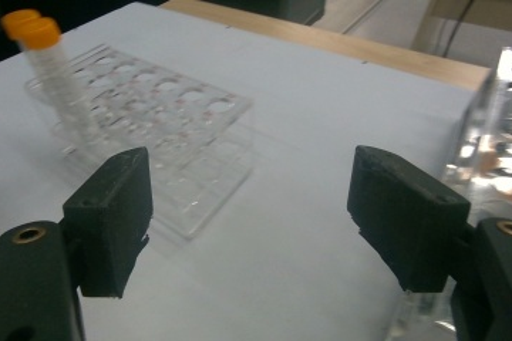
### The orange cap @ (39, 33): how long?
0.022 m, roughly.

